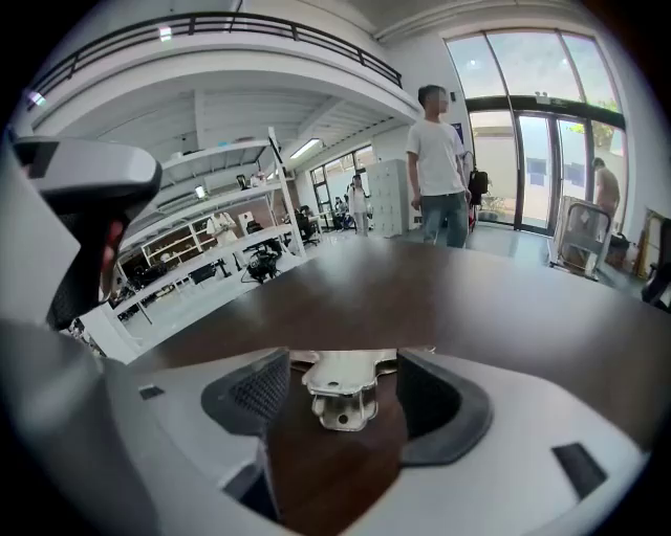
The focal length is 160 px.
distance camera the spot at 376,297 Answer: approx. 26 cm
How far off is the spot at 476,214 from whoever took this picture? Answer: approx. 263 cm
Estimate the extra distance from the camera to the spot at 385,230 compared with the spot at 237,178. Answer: approx. 278 cm
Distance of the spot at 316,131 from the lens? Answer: approx. 294 cm
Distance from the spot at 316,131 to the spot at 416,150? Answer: approx. 319 cm
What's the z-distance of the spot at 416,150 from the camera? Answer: approx. 101 cm
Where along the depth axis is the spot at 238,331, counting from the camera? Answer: approx. 25 cm
